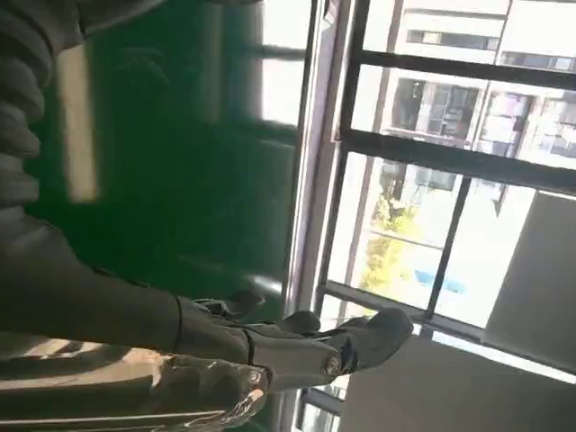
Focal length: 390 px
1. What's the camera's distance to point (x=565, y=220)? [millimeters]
1871 mm.
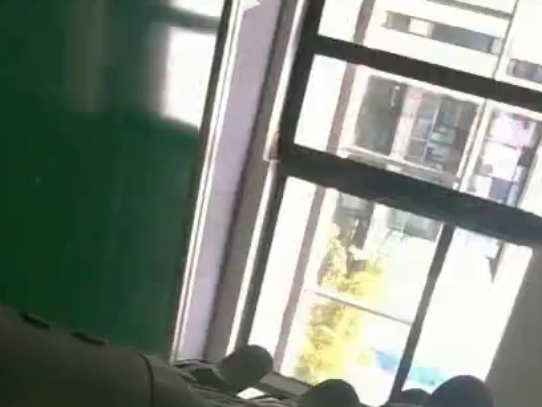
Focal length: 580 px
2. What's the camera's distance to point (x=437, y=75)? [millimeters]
2172 mm.
